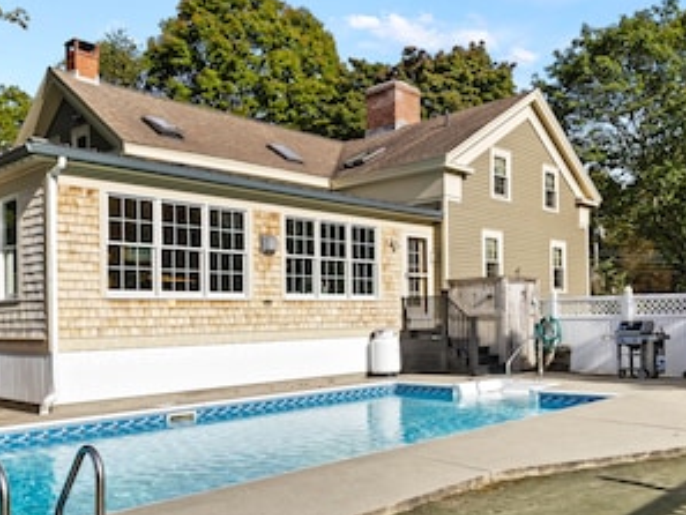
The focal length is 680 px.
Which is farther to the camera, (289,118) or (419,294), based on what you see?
(289,118)

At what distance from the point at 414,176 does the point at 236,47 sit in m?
17.9

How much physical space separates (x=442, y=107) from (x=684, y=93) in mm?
13754

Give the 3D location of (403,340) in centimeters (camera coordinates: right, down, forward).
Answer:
(138, 187, 1511)

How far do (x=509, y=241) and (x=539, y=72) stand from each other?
10715mm

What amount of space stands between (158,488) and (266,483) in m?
1.73

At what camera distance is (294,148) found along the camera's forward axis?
20.0 meters

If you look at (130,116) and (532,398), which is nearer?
(532,398)

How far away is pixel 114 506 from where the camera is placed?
6.01 metres

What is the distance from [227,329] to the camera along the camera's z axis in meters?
12.2

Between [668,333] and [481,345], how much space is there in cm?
390

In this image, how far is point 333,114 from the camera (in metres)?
32.6

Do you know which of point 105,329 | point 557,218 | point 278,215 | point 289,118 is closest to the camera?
point 105,329

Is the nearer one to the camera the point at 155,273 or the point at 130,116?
the point at 155,273

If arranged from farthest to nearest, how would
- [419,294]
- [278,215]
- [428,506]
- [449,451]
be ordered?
[419,294], [278,215], [449,451], [428,506]

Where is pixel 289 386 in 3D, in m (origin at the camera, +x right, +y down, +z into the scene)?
(-0.91, 2.35, 12.39)

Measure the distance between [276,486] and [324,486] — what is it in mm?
373

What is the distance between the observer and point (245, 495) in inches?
196

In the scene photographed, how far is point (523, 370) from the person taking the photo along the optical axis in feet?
48.3

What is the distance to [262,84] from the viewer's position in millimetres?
32007

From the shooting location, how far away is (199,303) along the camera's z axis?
11868 millimetres

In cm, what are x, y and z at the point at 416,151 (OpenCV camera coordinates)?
(203, -276, 1827)

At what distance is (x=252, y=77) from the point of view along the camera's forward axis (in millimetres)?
31711
